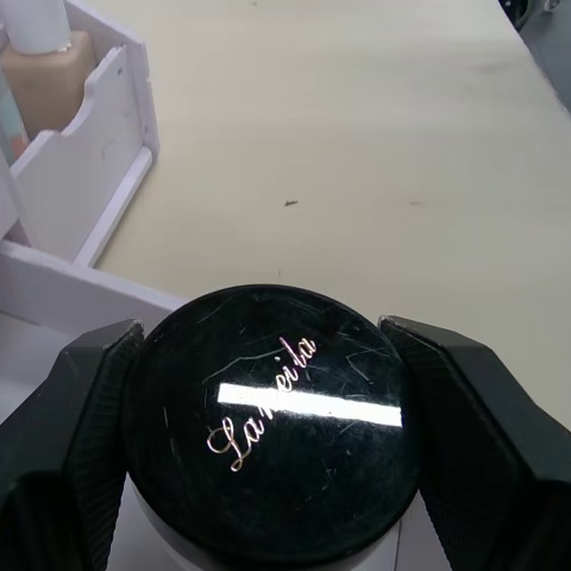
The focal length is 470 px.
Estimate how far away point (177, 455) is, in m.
0.07
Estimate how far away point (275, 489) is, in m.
0.07
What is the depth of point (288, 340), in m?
0.08
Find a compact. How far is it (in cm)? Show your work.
Location: (274, 418)
Endpoints: (124, 440), (413, 413)
Size in pixels = √((413 − 124)² + (440 − 413)²) = 290 px
Real size ≈ 4.6 cm
Depth = focal length × real size ÷ size in pixels = 470 × 4.6 ÷ 290 = 7.5 cm
